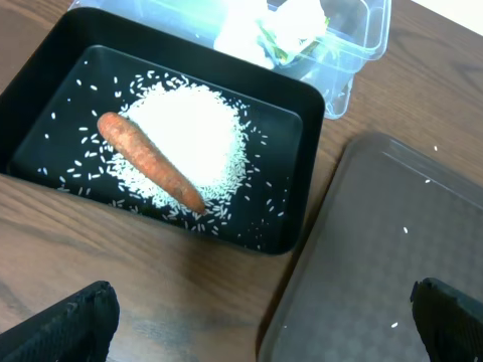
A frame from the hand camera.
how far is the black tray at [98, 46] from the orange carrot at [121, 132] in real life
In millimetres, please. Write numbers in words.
one hundred thirty-two millimetres
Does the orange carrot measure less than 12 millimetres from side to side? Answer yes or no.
no
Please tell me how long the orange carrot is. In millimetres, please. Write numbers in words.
one hundred twenty-seven millimetres
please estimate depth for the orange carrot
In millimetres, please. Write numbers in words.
two hundred ninety-three millimetres
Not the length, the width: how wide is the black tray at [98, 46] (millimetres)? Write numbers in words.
one hundred eighty millimetres
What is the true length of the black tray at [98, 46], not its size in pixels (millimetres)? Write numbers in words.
two hundred seventy-five millimetres
